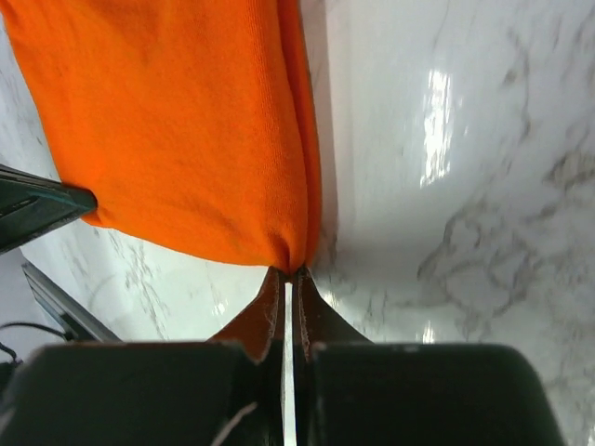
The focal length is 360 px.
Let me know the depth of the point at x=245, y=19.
0.11 metres.
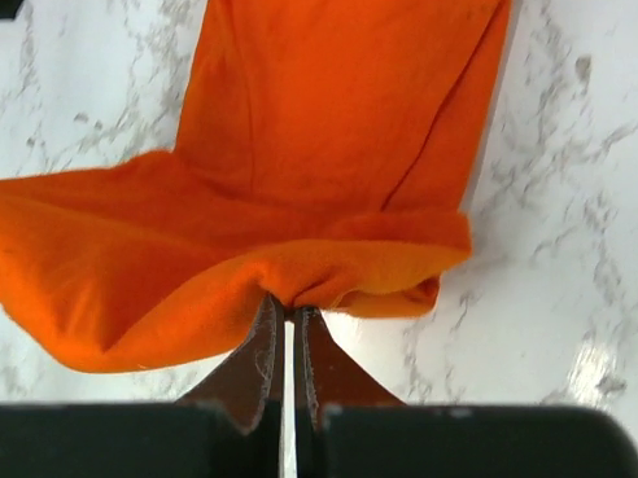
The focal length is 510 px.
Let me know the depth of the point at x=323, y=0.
0.29 metres.
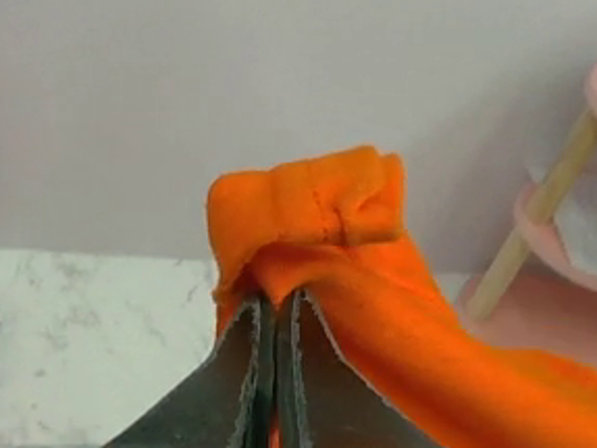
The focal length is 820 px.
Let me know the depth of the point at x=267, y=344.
0.11 metres.
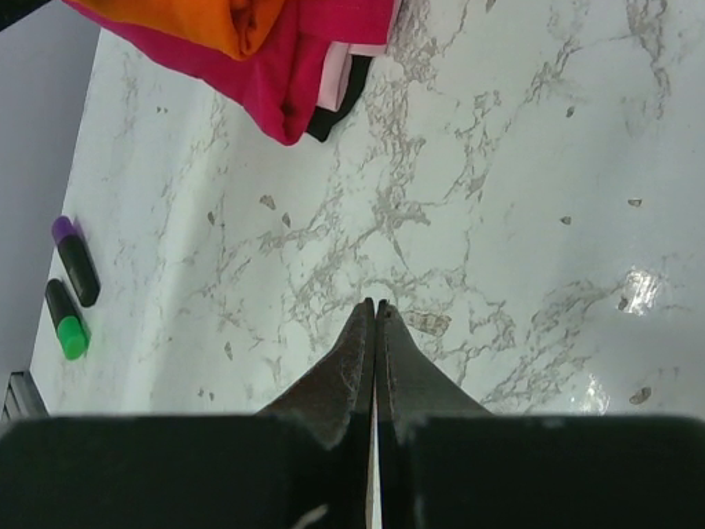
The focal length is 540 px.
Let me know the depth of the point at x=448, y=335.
0.21 metres.
